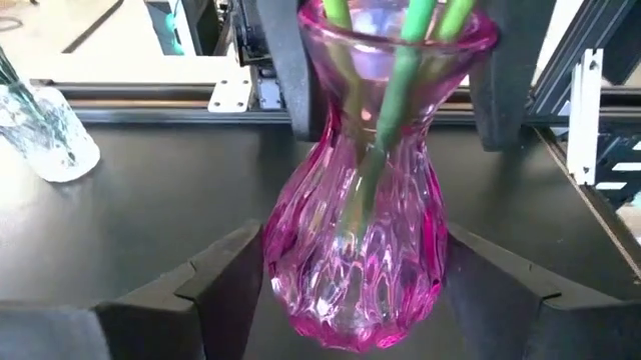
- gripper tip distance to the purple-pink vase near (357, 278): 2.3 centimetres
